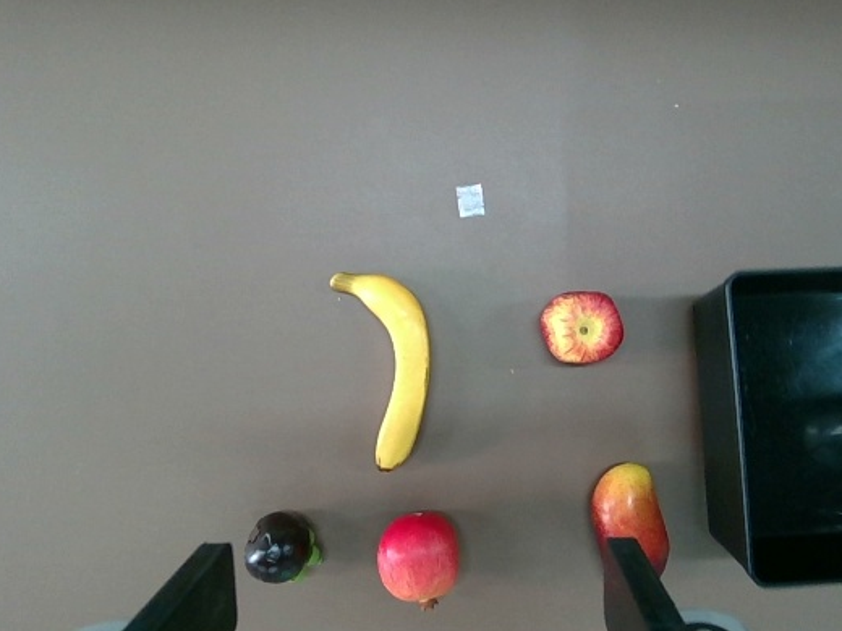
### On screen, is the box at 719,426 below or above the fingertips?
Above.

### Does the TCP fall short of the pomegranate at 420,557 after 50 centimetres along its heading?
No.

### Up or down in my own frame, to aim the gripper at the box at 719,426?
Down.

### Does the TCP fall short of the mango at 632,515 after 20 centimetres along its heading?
Yes.

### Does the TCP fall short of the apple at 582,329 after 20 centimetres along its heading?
Yes.

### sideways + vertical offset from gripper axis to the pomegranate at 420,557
Left: 2.9 centimetres, then down: 18.4 centimetres.

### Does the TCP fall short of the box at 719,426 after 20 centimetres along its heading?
Yes.

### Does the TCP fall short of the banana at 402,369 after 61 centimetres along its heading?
No.

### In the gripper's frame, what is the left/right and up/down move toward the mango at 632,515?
Right: 16.1 centimetres, then down: 15.0 centimetres.

